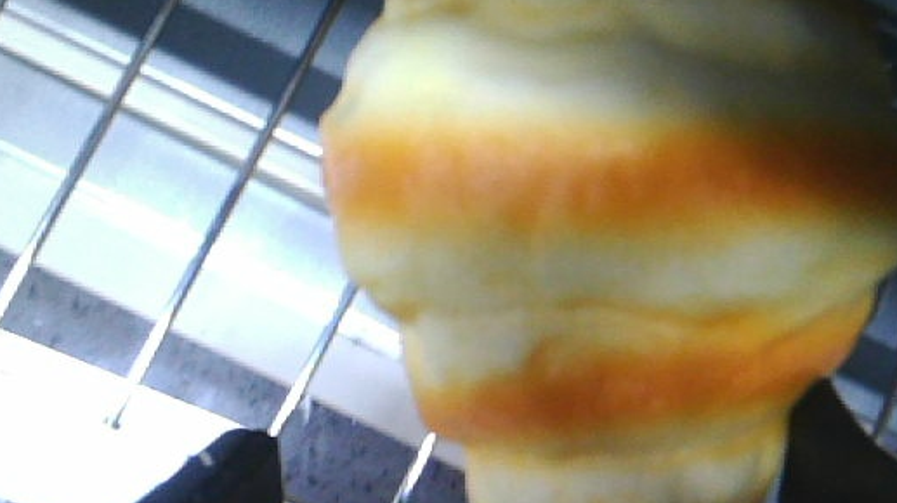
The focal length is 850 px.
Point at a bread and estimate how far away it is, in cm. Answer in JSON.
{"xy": [630, 184], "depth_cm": 9.1}
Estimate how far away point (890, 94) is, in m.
0.106
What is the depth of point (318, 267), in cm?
17.2
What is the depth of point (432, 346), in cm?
11.0
